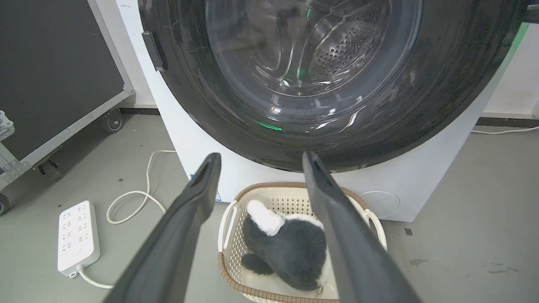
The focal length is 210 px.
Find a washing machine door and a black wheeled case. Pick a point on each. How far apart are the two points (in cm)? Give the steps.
Washing machine door: at (202, 104), depth ≈ 36.9 cm
Black wheeled case: at (51, 63), depth ≈ 72.6 cm
Difference in the image plane ≈ 73.9 cm
Depth difference = 72.6 - 36.9 = 35.7 cm
Distance = sqrt(difference in the image plane^2 + depth difference^2) = sqrt(73.9^2 + 35.7^2) = 82.1 cm
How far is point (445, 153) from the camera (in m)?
0.37
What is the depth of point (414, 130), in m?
0.31
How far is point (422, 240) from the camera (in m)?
0.51
